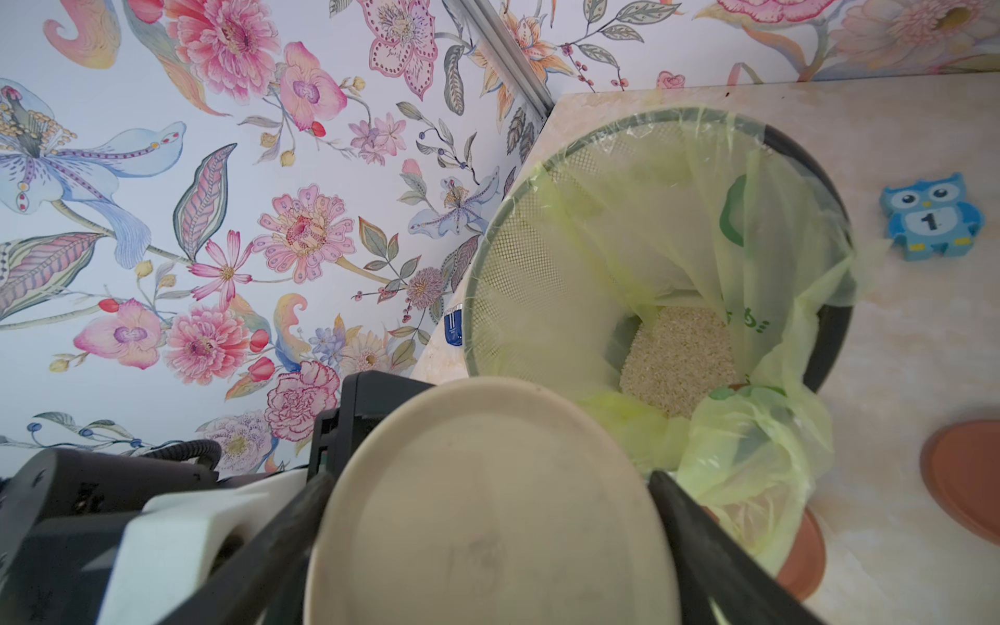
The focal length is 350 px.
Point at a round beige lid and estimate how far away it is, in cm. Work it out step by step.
Location: (491, 517)
Endpoints: (329, 501), (651, 501)
Apparent size = 651 - 329 = 322 px
True size ~ 7.6 cm
Depth = focal length * true size / apparent size = 350 * 7.6 / 322 = 8.3 cm
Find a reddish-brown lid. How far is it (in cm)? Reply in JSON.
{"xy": [800, 576], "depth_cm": 23.2}
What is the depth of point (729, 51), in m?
0.454
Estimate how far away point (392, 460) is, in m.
0.086
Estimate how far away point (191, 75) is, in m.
0.440
